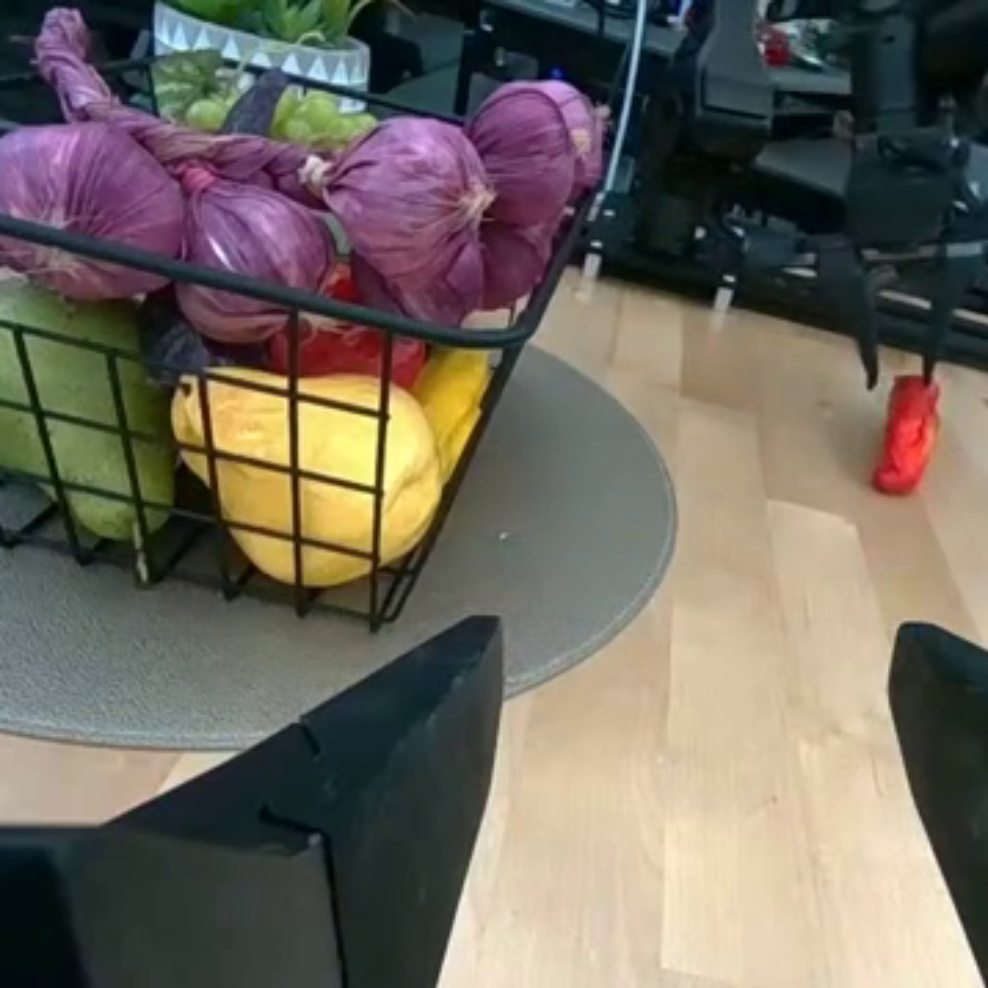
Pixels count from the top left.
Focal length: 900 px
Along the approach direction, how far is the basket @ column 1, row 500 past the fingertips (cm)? about 21.1 cm
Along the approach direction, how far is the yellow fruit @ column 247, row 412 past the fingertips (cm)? about 17.7 cm
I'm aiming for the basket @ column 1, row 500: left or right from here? left
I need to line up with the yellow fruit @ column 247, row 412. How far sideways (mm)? left: 129 mm
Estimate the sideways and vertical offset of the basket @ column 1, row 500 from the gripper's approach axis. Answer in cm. left: 24.0 cm and down: 5.5 cm
